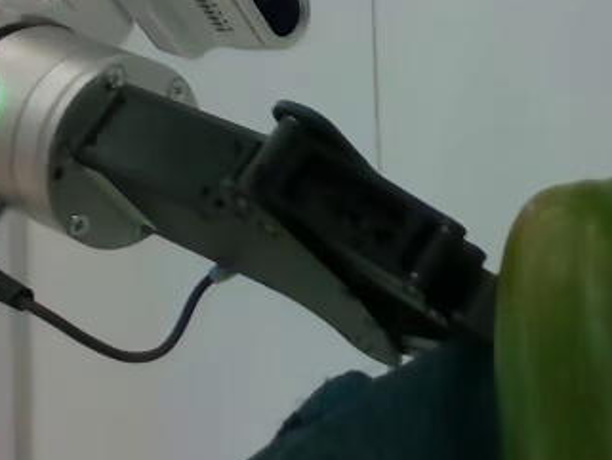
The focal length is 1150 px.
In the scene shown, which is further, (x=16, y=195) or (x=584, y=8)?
(x=584, y=8)

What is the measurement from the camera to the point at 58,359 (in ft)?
3.683

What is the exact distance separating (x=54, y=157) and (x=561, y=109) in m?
0.296

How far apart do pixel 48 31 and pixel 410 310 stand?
0.464 ft

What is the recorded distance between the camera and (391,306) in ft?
0.848

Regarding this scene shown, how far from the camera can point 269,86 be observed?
0.769m

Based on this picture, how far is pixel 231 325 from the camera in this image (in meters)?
0.827

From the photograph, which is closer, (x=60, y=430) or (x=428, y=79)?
(x=428, y=79)

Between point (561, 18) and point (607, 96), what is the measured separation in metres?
0.047

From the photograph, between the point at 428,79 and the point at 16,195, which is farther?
the point at 428,79

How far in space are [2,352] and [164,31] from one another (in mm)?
978

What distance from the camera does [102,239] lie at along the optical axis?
0.317 m

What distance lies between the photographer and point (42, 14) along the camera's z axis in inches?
13.48

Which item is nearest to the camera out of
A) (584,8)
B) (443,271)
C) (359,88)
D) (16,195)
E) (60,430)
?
(443,271)

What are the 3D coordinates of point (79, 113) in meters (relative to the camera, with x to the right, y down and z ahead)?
(-0.057, -0.029, 0.296)

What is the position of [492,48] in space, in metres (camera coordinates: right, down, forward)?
(0.093, -0.090, 0.570)

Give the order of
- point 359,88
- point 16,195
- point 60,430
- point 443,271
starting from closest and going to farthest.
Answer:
point 443,271 < point 16,195 < point 359,88 < point 60,430

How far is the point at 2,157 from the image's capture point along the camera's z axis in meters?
0.308

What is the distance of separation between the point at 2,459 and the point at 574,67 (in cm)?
95.2

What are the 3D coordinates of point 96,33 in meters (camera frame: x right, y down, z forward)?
(-0.064, -0.060, 0.362)

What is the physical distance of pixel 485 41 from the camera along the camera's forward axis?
22.65 inches

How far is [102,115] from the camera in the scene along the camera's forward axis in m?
0.299

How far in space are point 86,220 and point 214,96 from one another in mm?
522
